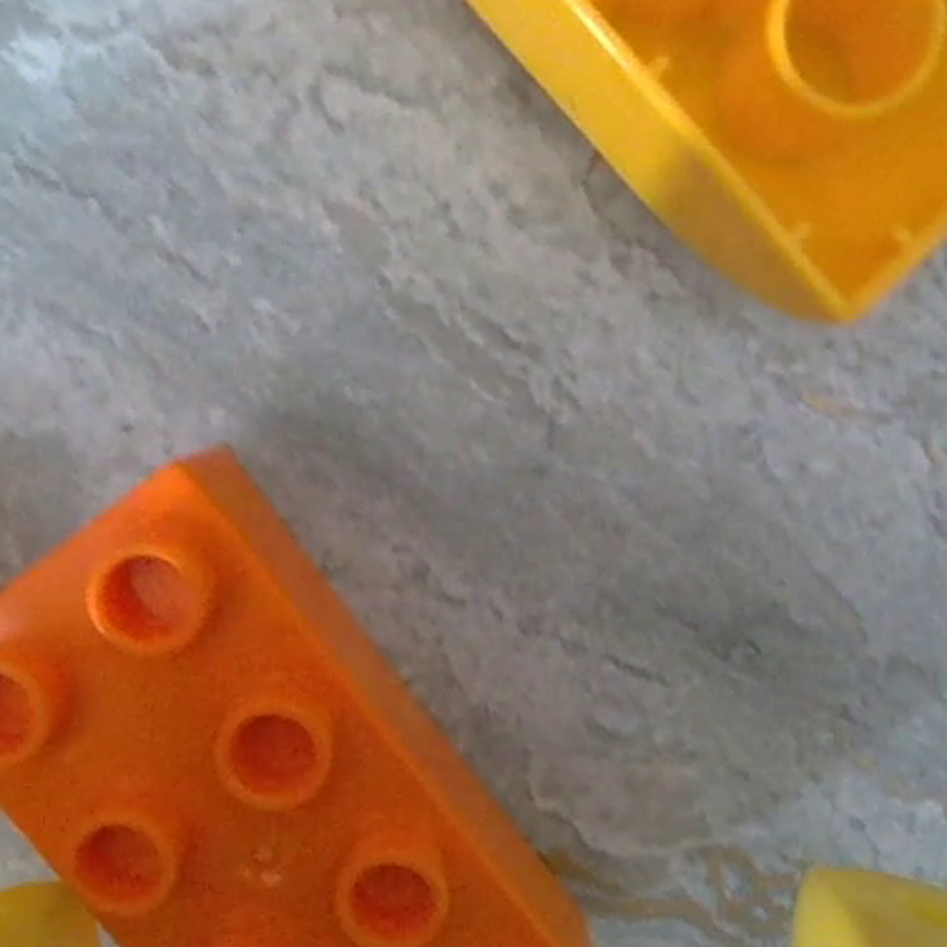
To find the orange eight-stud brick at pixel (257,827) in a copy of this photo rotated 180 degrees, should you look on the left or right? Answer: right
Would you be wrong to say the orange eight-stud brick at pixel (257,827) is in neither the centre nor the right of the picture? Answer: no
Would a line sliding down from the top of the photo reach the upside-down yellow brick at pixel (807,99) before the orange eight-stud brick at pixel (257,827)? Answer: yes
